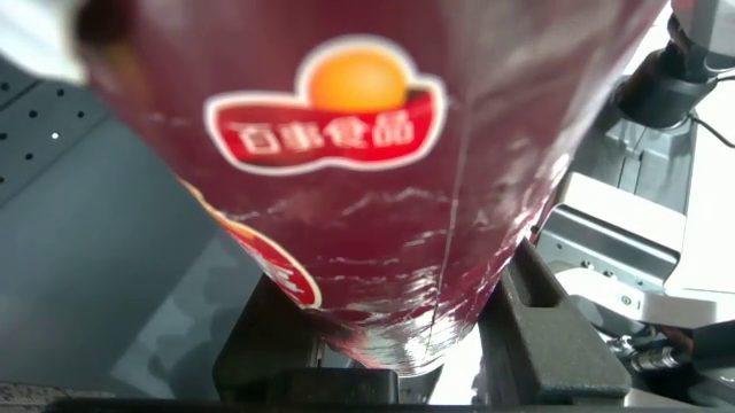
the surface at (151, 108) depth from viewpoint: 3.6 cm
the surface at (261, 233) depth from viewpoint: 4.9 cm
the surface at (693, 274) depth from viewpoint: 39.7 cm
the surface at (146, 200) depth from viewpoint: 29.7 cm
